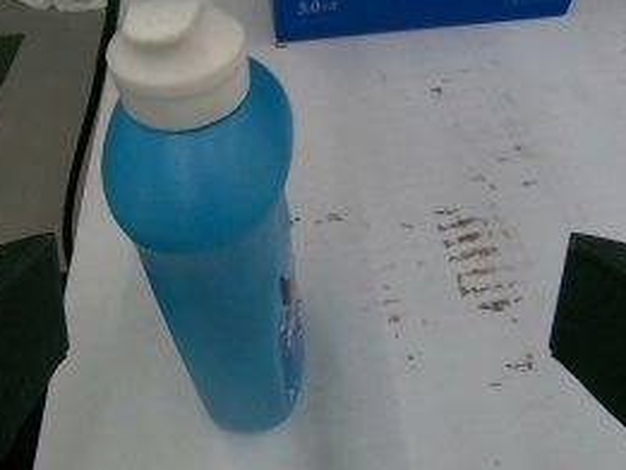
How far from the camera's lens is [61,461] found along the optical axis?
23.8cm

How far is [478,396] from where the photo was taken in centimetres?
26.0

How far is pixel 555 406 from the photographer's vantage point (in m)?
0.258

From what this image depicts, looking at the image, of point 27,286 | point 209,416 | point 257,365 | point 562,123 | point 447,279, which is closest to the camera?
point 27,286

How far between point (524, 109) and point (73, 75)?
1453 millimetres

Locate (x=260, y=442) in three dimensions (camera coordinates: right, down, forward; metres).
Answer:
(-0.025, 0.097, 0.246)

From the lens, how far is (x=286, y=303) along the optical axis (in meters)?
0.183

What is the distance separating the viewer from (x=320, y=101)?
39.0 cm

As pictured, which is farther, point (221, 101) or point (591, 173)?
point (591, 173)

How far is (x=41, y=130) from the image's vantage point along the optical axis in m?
1.341

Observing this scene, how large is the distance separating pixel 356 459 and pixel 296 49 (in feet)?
1.051

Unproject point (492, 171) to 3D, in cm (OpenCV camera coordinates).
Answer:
(11.5, -4.1, 34.8)

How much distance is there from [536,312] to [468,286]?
3.5 centimetres

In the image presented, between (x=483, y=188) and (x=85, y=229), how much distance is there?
25.3 cm

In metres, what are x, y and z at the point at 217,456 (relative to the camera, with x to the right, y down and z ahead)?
(-0.045, 0.103, 0.241)

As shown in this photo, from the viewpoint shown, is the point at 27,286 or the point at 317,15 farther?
the point at 317,15

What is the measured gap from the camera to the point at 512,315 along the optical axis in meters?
0.286

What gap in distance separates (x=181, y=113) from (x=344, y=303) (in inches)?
7.59

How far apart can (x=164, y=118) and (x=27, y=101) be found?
1560mm

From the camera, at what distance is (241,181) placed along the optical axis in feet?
0.408

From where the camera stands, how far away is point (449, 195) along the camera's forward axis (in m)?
0.335

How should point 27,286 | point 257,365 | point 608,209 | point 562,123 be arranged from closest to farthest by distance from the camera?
point 27,286 < point 257,365 < point 608,209 < point 562,123

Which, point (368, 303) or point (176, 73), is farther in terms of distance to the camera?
point (368, 303)
